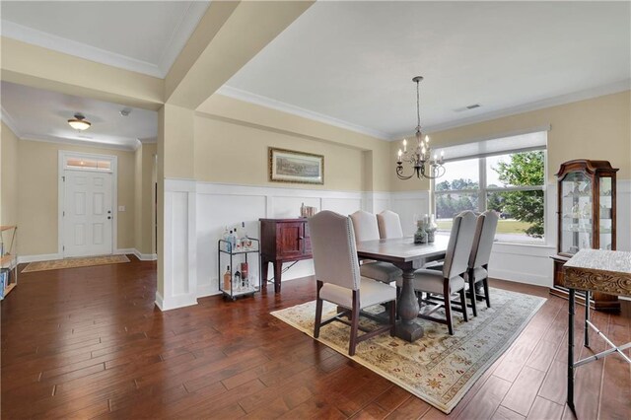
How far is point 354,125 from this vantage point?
5.15 meters

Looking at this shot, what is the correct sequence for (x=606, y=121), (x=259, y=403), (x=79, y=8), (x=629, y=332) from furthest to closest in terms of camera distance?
(x=606, y=121), (x=629, y=332), (x=79, y=8), (x=259, y=403)

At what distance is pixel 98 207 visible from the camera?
6426 mm

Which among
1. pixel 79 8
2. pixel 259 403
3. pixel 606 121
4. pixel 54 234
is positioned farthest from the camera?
pixel 54 234

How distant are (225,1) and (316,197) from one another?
337cm

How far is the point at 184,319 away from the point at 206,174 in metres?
1.81

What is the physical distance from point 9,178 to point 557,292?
8.46 meters

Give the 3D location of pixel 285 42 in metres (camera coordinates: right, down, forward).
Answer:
(-0.27, -1.51, 2.59)

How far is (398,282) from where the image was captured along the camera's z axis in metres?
2.83

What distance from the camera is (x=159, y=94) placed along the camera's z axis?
3078 mm

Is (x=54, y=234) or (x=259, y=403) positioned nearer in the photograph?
(x=259, y=403)

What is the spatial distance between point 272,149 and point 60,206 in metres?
5.01

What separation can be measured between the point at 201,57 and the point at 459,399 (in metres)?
2.94

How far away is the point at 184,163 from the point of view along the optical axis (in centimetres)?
329

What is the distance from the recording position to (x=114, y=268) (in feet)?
17.1

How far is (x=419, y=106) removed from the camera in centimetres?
427

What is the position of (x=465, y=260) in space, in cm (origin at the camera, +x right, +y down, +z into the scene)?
(143, 48, 273)

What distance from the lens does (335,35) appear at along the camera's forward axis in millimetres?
2500

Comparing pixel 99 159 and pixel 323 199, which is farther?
pixel 99 159

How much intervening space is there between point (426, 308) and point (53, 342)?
3494mm

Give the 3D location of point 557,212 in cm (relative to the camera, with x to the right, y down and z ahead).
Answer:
(320, 3, 378)

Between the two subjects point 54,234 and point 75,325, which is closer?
point 75,325

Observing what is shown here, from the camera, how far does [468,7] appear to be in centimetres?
216
